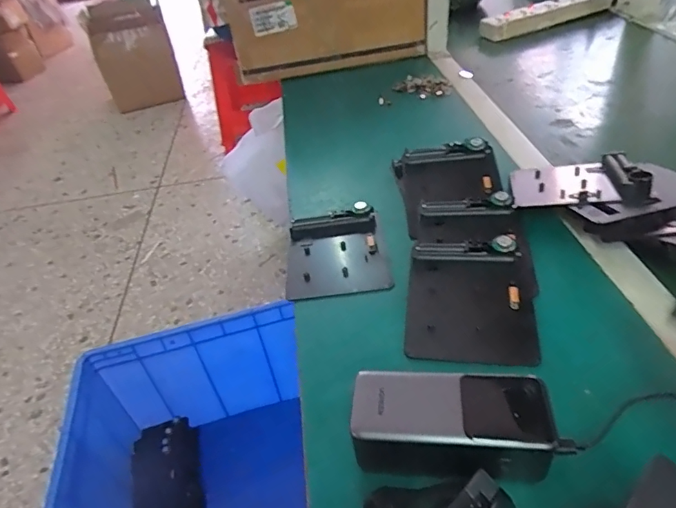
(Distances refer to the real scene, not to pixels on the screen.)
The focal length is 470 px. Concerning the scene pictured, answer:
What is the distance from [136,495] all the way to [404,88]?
3.346ft

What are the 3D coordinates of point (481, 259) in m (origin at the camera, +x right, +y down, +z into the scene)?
(0.139, 0.006, 0.456)

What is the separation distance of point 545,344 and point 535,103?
507 millimetres

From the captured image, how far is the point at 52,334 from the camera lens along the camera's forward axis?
1603mm

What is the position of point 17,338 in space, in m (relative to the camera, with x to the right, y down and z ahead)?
(-1.090, 0.288, 1.612)

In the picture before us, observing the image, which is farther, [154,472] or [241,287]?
[241,287]

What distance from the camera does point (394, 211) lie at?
1.904ft

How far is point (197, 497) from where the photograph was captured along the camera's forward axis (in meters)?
1.043

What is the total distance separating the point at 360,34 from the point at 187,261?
4.072 feet

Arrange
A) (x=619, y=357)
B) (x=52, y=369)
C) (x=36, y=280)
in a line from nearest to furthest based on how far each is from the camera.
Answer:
(x=619, y=357), (x=52, y=369), (x=36, y=280)

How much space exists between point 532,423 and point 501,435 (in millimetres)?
21

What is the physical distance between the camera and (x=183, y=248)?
191.2 cm

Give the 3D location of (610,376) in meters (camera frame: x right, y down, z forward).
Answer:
(0.212, 0.095, 0.368)

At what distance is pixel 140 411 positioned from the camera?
113.5 cm

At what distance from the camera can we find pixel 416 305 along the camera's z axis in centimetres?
44.8

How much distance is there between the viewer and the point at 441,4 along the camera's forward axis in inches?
36.35

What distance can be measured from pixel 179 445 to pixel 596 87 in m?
1.131

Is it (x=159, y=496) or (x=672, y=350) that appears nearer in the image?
(x=672, y=350)

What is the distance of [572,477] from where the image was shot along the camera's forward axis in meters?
0.318

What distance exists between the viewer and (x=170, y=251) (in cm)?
190.9

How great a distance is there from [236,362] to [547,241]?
0.831 metres

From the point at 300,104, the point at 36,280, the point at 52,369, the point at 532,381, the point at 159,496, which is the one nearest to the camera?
the point at 532,381

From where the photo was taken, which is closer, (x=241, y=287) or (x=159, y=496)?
(x=159, y=496)
